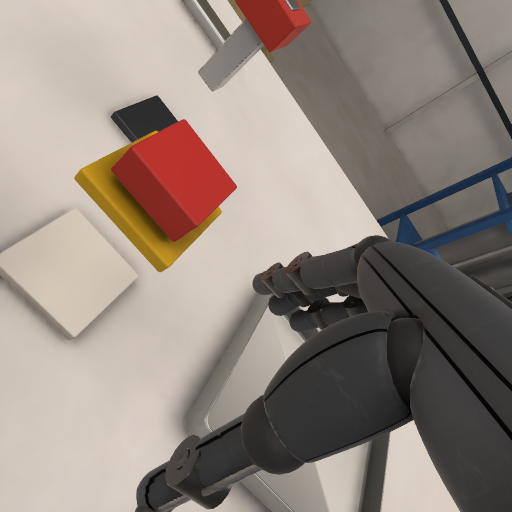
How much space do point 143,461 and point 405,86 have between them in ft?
16.461

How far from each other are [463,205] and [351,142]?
228.7 centimetres

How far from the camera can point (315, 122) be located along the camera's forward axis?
315.3cm

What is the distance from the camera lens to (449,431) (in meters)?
0.059

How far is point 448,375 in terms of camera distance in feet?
0.209

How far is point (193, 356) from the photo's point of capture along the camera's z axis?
1.329ft

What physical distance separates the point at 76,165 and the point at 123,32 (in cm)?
25.5

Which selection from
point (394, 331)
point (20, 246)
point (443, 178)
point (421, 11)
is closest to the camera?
point (394, 331)

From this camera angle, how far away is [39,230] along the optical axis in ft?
1.060

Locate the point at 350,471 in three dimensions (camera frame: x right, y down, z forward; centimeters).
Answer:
(13.2, 30.1, 51.5)

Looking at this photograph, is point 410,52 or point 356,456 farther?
point 410,52

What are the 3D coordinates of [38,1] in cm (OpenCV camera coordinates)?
(-25.5, -29.8, 43.2)

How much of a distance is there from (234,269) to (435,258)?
1.357 ft

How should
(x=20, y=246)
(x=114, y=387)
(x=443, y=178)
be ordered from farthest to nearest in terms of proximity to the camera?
(x=443, y=178) > (x=114, y=387) > (x=20, y=246)

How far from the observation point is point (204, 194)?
224 millimetres

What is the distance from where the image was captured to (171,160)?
0.702ft

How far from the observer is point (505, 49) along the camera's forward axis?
388.2 centimetres

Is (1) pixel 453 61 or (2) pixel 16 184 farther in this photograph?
(1) pixel 453 61

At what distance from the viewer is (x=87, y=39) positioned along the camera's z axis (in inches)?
18.31

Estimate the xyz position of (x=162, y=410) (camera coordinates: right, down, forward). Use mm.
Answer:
(-91, 150, 358)

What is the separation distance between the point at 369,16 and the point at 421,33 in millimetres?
608

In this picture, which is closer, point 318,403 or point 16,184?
point 318,403

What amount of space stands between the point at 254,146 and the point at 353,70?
4561mm
